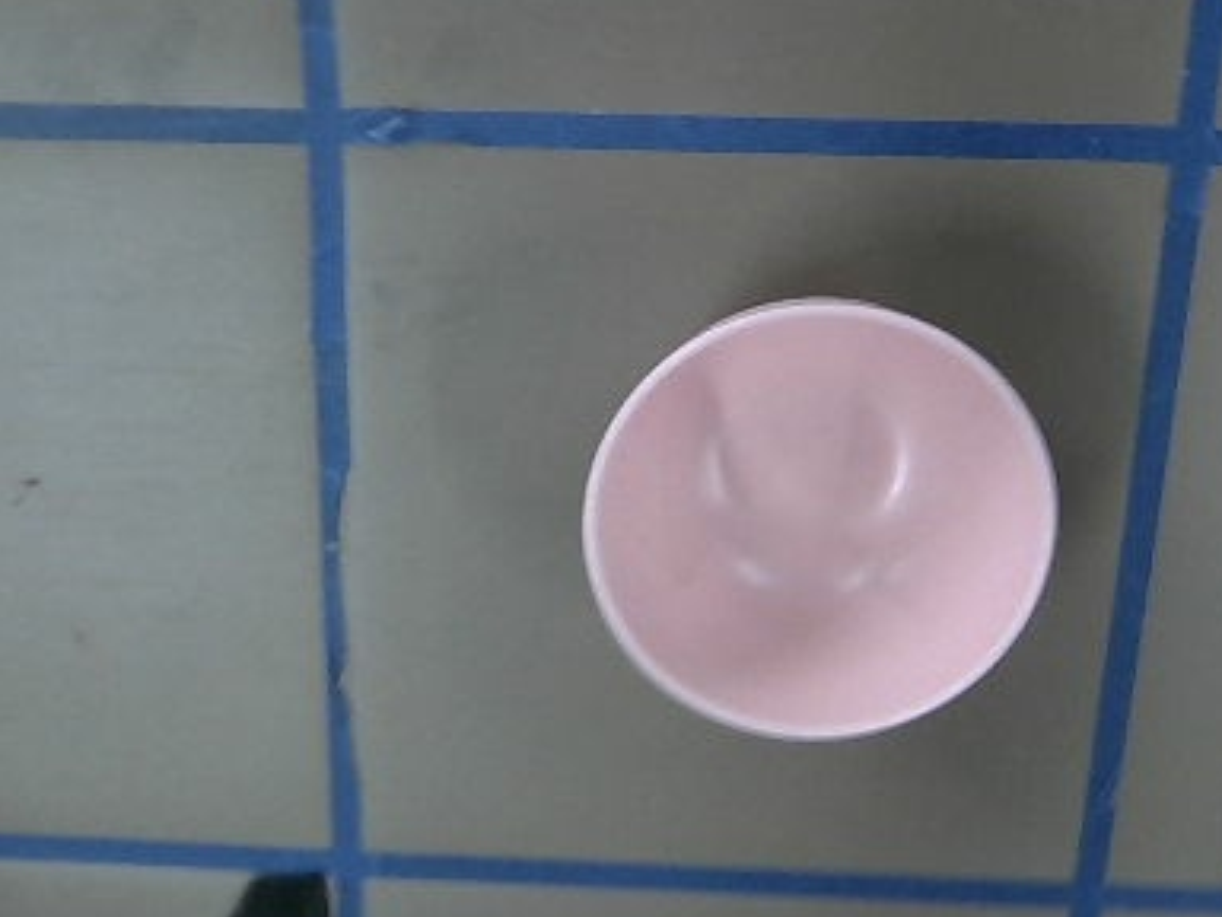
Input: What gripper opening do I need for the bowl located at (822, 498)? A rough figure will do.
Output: 12 cm
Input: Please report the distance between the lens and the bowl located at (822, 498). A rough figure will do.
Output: 43 cm
